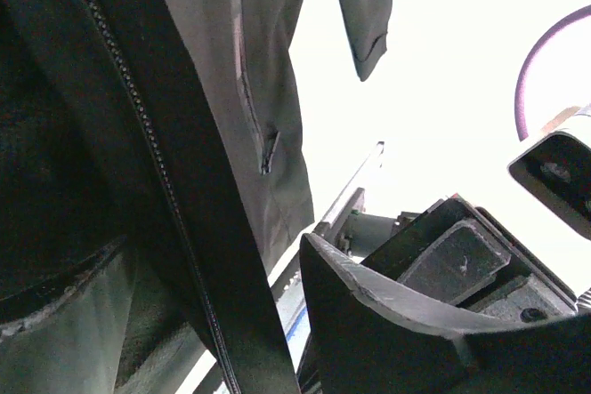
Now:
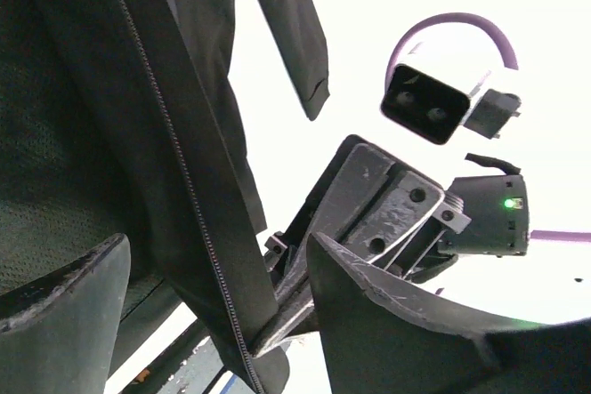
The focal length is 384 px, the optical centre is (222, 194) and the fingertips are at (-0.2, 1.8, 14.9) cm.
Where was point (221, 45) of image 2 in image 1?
[286, 16]
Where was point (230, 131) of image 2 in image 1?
[286, 122]
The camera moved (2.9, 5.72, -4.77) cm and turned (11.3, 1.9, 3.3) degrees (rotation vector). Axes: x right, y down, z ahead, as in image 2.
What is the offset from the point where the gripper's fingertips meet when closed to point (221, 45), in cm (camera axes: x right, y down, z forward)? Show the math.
Same point in image 1: (286, 16)
Lens distortion: small
With the camera's turn undone = (286, 16) rotated by (-11.3, -1.9, -3.3) degrees = (262, 99)
Parallax in y = 99 - 45 = 54 px
Pixels from centre = 99 - 194 = -95 px
Depth = (focal length * move down - pixels from centre * move ahead) / parallax = (384 * 5.72 - (-95) * (-4.77)) / 54 = (2196.48 - 453.15) / 54 = 1743.33 / 54 = 32.3 cm
Right of the camera = (x - centre x) * depth / focal length = (221 - 222) * 32.3 / 384 = -0.1 cm
Down from the camera = (y - centre y) * depth / focal length = (45 - 194) * 32.3 / 384 = -12.5 cm
Offset = (right, down, depth) - fingertips = (-0.1, -12.5, 32.3) - (-0.2, 1.8, 14.9) = (0.1, -14.3, 17.4) cm
Would closing now pinch that exact spot? no
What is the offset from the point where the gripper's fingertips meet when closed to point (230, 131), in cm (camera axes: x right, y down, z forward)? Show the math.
Same point in image 1: (286, 122)
Lens distortion: small
With the camera's turn undone = (286, 122) rotated by (-11.3, -1.9, -3.3) degrees = (270, 196)
Parallax in y = 196 - 131 = 65 px
Pixels from centre = 196 - 194 = 2 px
Depth = (focal length * move down - pixels from centre * move ahead) / parallax = (384 * 5.72 - 2 * (-4.77)) / 65 = (2196.48 - (-9.54)) / 65 = 2206.02 / 65 = 33.9 cm
Right of the camera = (x - centre x) * depth / focal length = (230 - 222) * 33.9 / 384 = 0.7 cm
Down from the camera = (y - centre y) * depth / focal length = (131 - 194) * 33.9 / 384 = -5.6 cm
Offset = (right, down, depth) - fingertips = (0.7, -5.6, 33.9) - (-0.2, 1.8, 14.9) = (0.9, -7.4, 19.0) cm
Would closing now pinch that exact spot? no
